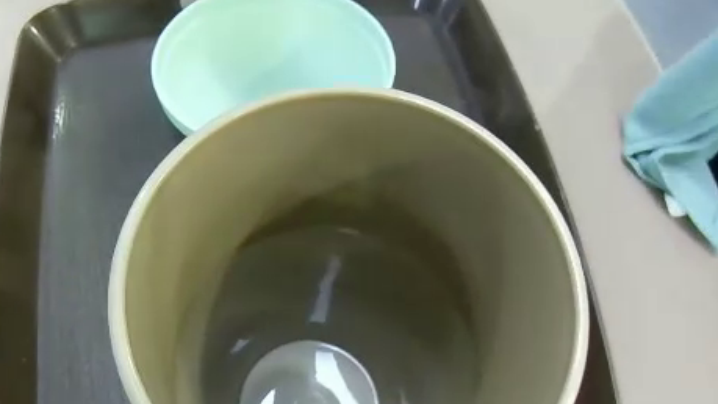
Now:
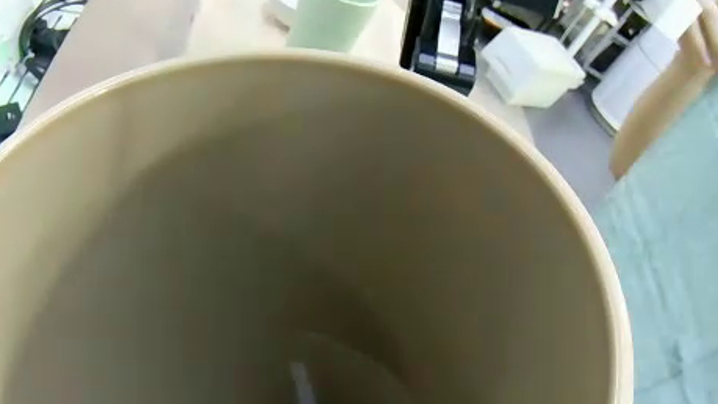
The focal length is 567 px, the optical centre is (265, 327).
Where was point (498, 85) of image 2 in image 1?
out of view
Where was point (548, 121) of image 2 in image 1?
out of view
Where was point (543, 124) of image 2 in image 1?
out of view
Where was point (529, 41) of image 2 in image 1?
out of view
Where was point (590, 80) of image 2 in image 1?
out of view
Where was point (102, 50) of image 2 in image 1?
out of view
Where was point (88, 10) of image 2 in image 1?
out of view
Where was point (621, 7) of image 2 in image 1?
out of view
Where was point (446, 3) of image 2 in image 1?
out of view
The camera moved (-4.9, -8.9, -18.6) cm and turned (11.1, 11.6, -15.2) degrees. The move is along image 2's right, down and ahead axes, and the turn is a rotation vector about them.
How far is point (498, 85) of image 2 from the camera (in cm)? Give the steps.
In image 1: out of view, so can't triangulate
Depth by eye ~ 232.3 cm
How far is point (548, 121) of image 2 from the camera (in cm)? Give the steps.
In image 1: out of view, so can't triangulate
Depth by eye ~ 239.8 cm
